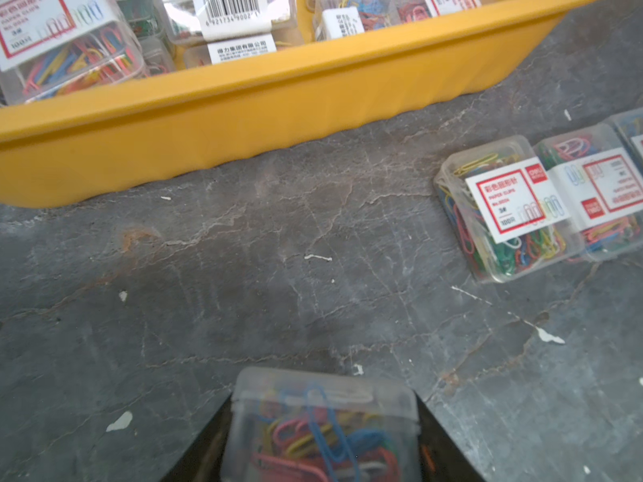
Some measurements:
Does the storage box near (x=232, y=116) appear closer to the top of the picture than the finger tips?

Yes.

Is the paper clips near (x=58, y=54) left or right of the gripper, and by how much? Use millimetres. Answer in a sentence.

Measured left/right from the fingertips, the paper clips near (x=58, y=54) sits 109 mm left.

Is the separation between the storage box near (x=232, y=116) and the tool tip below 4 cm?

No.

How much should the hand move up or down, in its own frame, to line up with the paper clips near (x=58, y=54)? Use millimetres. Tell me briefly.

You'd move 103 mm up.

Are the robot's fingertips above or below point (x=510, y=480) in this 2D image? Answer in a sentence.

In the 2D image, the robot's fingertips are above point (x=510, y=480).

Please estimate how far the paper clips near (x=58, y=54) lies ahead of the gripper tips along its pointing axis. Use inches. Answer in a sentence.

The paper clips near (x=58, y=54) lies ahead of the gripper tips, along the gripper axis, by 2.7 in.

